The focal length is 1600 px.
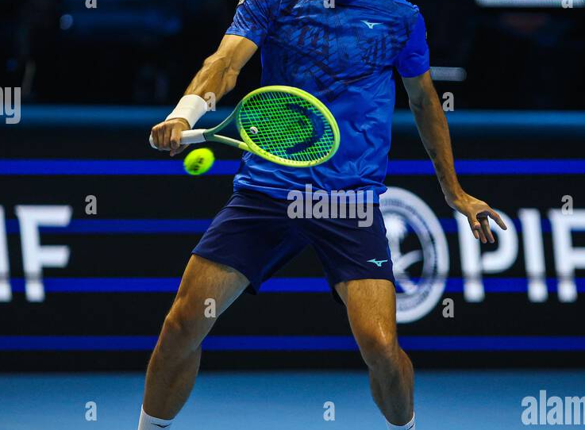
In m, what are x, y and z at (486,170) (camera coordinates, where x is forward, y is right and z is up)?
(8.87, 1.08, 0.25)

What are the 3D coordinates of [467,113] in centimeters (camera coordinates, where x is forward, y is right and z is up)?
(890, 98, 57)

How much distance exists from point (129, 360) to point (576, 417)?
250 cm

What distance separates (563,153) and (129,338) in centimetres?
262

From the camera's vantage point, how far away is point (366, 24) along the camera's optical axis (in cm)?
503

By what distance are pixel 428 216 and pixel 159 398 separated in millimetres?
3903

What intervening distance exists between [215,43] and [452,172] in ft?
16.6

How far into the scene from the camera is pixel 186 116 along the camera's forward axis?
15.1 feet

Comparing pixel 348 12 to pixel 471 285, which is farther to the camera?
pixel 471 285

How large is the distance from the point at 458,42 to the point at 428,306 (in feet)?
9.48

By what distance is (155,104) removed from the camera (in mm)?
8766

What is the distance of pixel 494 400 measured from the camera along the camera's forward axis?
8.20 m

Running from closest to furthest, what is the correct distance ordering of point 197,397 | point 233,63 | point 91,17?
point 233,63 < point 197,397 < point 91,17

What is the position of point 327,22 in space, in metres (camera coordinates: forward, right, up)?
(5.00, 0.11, 0.60)

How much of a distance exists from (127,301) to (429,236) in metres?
1.69

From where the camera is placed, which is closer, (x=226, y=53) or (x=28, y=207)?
(x=226, y=53)

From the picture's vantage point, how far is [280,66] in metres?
5.08

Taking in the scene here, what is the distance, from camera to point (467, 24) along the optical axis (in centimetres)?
1121

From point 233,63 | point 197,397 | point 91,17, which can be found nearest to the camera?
point 233,63

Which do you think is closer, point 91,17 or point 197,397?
point 197,397

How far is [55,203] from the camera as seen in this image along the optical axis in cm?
868

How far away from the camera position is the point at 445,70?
1065cm

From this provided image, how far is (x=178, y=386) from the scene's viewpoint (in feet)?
16.7
